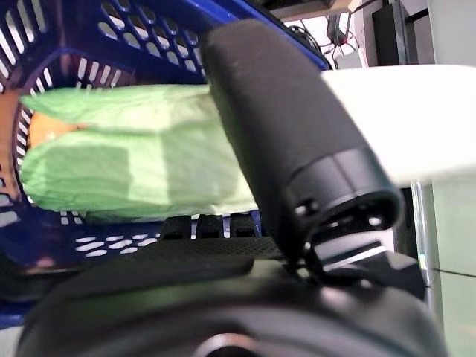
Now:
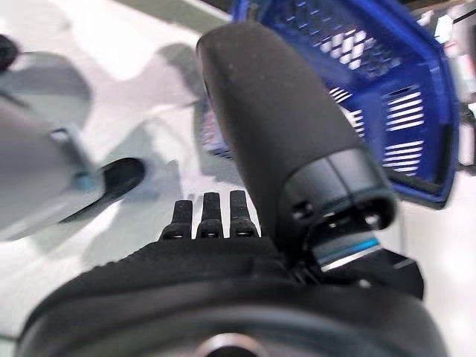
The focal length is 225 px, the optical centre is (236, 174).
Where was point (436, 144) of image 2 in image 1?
hidden
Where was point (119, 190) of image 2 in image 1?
out of view
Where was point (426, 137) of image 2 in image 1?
hidden
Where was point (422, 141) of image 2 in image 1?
hidden
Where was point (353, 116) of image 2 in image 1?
hidden
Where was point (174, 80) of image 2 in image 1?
out of view
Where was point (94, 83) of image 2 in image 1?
out of view
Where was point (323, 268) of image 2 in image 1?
on the gripper
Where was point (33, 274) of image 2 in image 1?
out of view
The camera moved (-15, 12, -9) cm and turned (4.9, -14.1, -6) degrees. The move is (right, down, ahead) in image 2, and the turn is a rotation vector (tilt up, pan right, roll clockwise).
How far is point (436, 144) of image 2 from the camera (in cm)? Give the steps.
Same point in image 1: hidden, so can't triangulate
Depth ~ 42.4 cm
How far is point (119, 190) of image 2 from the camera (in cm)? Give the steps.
Same point in image 1: out of view, so can't triangulate
Depth ~ 45.1 cm
